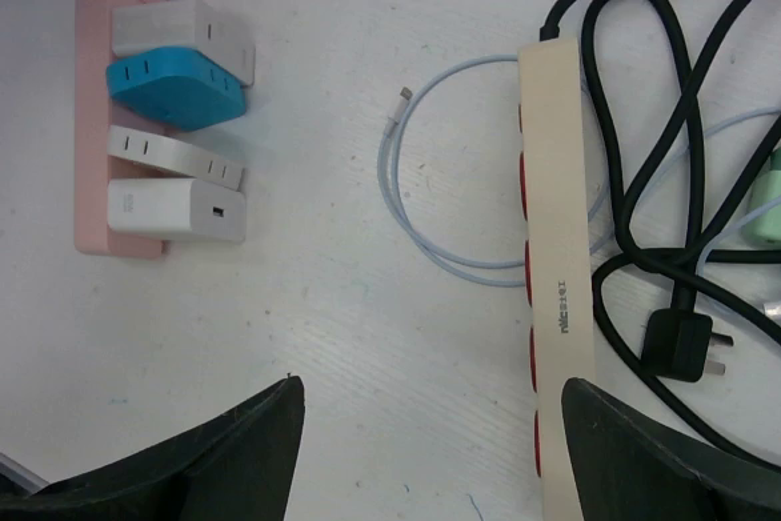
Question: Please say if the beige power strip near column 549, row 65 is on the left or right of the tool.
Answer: Right

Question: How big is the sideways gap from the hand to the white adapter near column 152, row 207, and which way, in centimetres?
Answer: 15.7 centimetres left

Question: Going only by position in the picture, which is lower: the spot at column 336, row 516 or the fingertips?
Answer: The spot at column 336, row 516

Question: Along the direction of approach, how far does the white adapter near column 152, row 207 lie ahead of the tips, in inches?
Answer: 6.1 inches

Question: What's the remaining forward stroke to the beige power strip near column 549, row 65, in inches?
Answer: 6.6 inches

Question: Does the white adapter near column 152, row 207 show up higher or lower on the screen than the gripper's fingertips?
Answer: Higher

